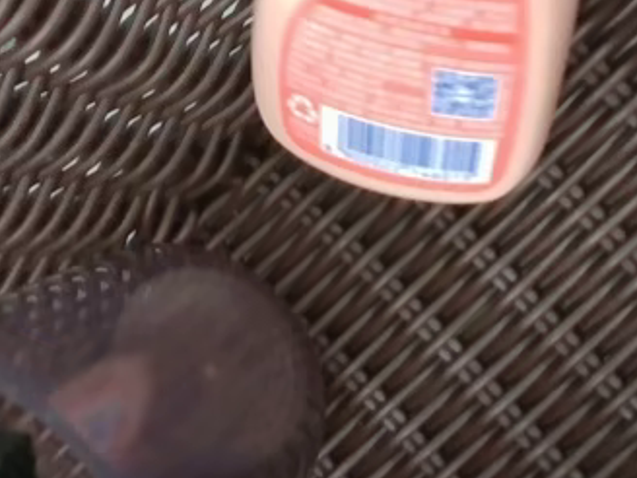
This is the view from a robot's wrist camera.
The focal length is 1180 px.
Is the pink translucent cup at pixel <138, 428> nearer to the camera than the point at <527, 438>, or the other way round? the pink translucent cup at pixel <138, 428>
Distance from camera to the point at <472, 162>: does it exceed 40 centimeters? no
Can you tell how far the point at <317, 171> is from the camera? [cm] 25 centimeters
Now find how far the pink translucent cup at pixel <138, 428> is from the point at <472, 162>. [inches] 3 inches
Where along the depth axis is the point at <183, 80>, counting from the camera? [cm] 23 centimeters
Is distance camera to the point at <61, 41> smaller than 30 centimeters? yes
